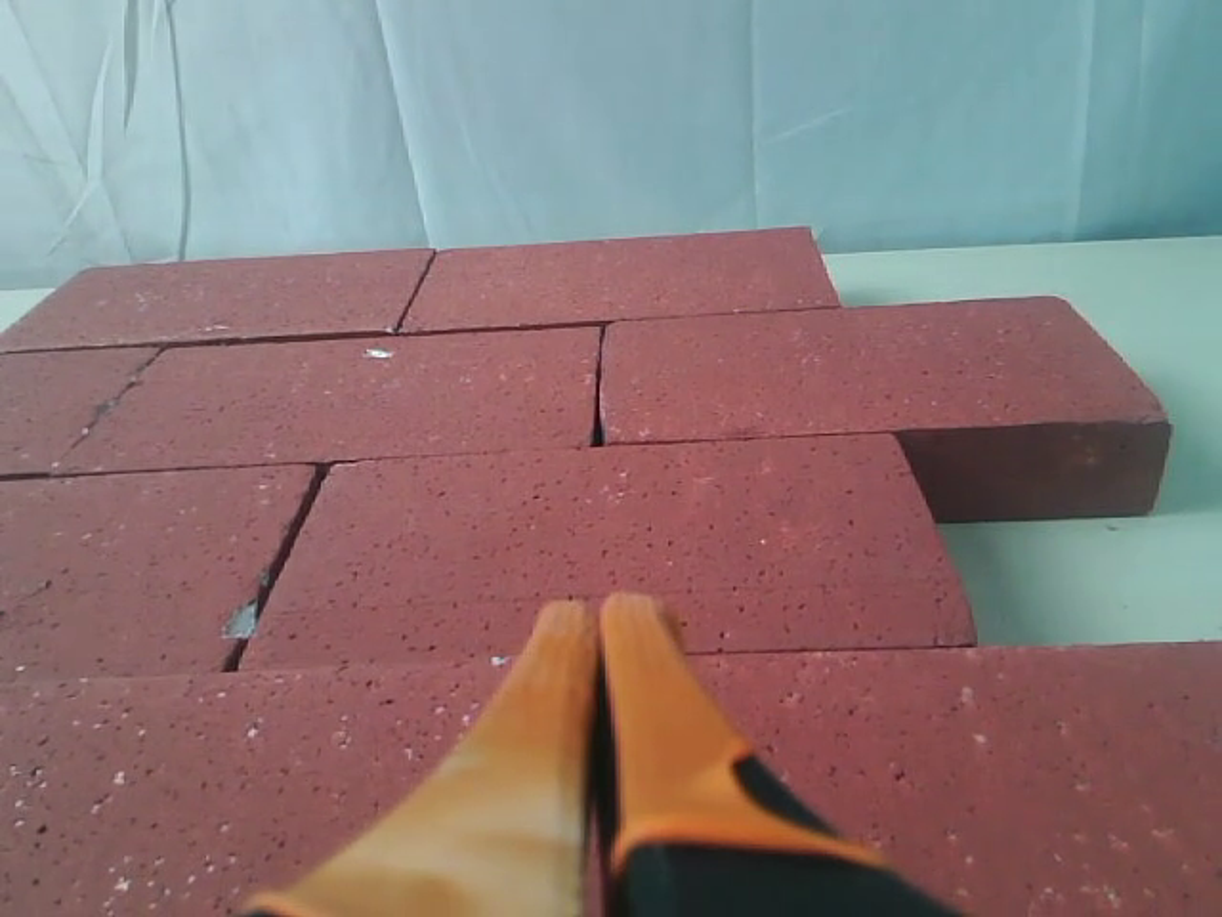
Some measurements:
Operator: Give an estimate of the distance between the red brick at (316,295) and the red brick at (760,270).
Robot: Around 262 millimeters, point to point.
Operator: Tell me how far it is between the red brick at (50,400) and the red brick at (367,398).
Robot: Roughly 165 millimeters in a straight line.
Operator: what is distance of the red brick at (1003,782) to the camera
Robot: Depth: 252 millimeters.
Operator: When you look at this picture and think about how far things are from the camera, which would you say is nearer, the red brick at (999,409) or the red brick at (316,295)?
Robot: The red brick at (999,409), by the look of it.
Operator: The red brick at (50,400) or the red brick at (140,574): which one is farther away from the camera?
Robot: The red brick at (50,400) is further away.
